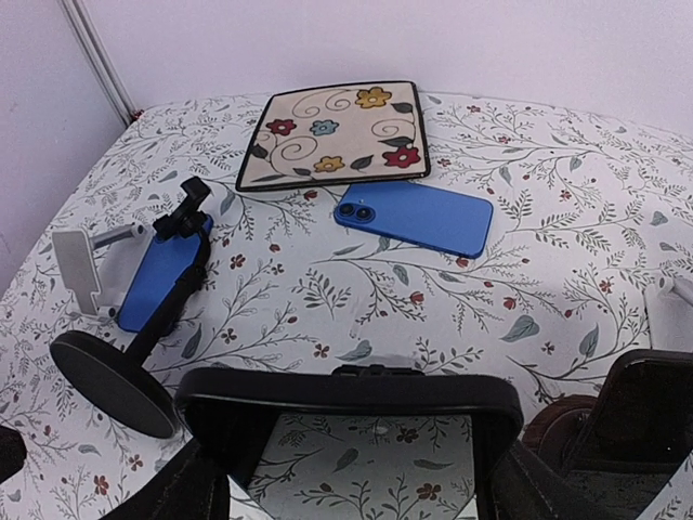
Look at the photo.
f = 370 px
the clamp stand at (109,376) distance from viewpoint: 7.6 inches.
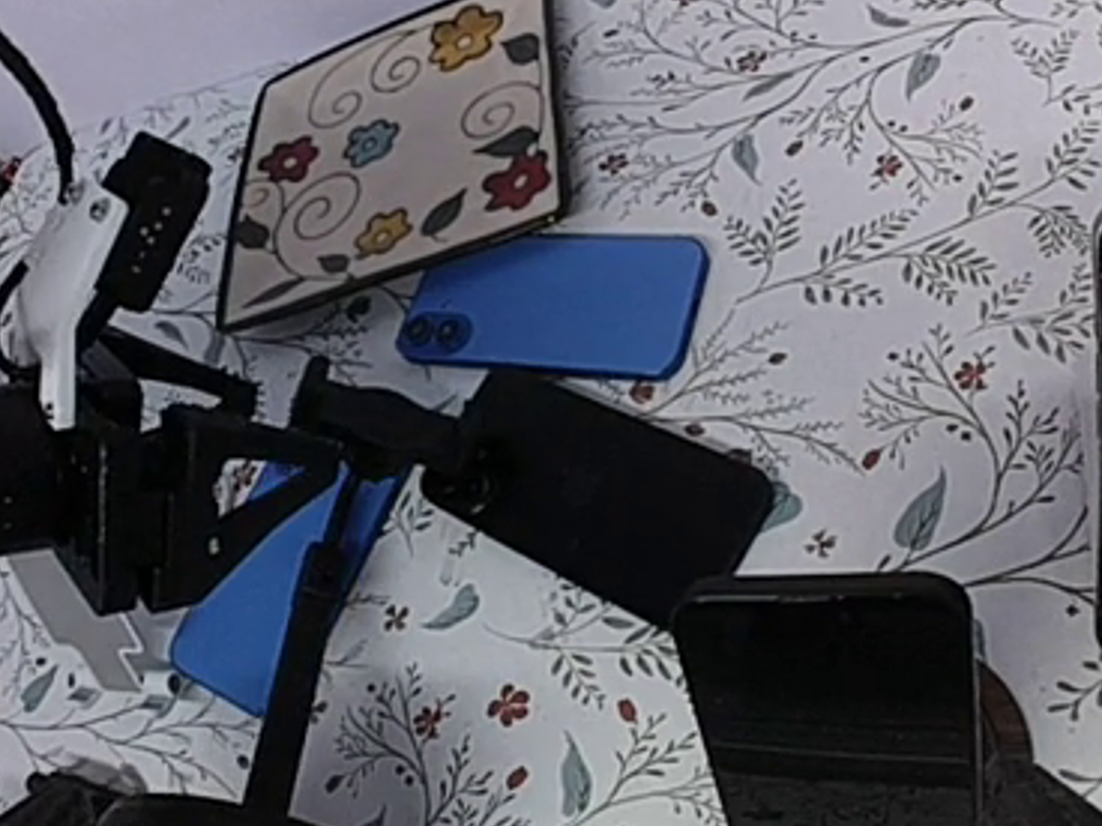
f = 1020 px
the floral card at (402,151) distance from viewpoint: 22.5 inches.
